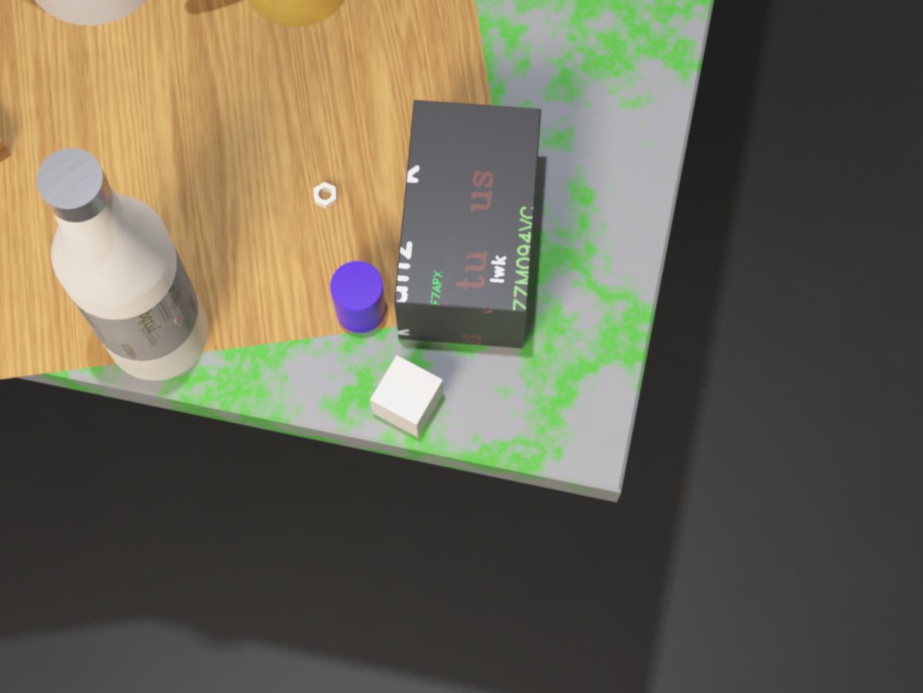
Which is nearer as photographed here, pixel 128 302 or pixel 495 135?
pixel 128 302

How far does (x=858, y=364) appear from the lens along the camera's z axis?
5.442 feet

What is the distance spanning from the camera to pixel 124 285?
0.846 meters

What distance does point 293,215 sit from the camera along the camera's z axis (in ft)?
3.338

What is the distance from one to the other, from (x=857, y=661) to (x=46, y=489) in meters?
0.780

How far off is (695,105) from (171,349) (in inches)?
36.33

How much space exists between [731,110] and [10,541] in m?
0.832

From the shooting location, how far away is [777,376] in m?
1.655

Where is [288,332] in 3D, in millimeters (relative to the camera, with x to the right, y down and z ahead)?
(-101, -8, 996)

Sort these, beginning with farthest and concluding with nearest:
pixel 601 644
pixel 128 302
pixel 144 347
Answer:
pixel 601 644 > pixel 144 347 > pixel 128 302

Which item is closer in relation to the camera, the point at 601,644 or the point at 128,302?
the point at 128,302

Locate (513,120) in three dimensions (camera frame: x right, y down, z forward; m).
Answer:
(0.029, -0.128, 0.961)

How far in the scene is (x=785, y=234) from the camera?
5.572 feet

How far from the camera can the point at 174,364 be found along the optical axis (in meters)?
0.970

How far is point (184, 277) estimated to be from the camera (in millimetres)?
911

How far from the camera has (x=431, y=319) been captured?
0.952 m

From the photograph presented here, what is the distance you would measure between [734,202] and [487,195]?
806 mm
